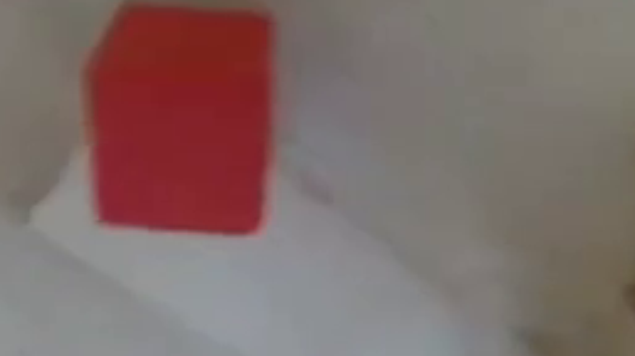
- the red cube at (184, 60) size along longest axis: 41 millimetres.
- the red cube at (184, 60) camera distance: 129 millimetres.
- estimated width of the red cube at (184, 60): 28 millimetres.
